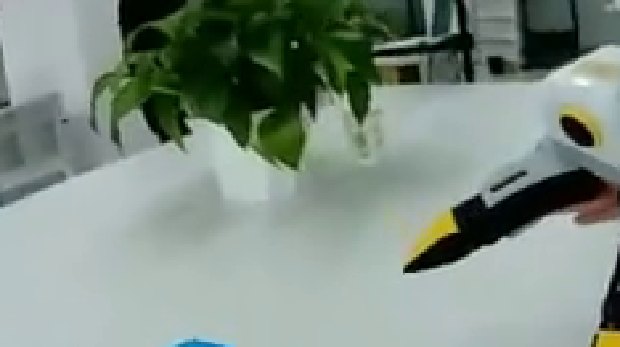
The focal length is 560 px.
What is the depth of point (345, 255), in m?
0.562
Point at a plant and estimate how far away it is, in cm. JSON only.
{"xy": [271, 41], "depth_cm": 58.9}
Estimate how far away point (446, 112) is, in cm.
126.4
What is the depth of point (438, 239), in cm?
34.9
